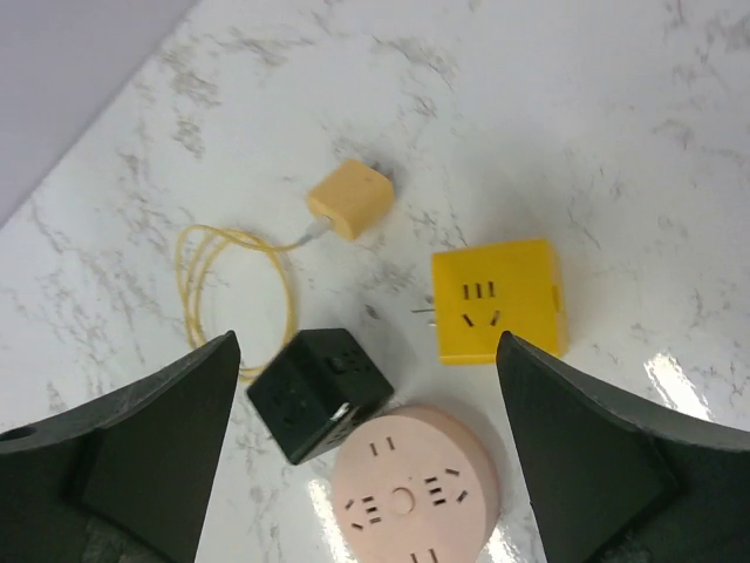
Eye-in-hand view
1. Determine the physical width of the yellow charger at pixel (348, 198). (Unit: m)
0.048
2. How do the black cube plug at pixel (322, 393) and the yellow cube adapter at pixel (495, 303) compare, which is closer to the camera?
yellow cube adapter
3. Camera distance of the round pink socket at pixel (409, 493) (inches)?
10.6
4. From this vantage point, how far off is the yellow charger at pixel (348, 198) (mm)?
291
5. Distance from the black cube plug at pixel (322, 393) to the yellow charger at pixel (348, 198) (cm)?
12.1
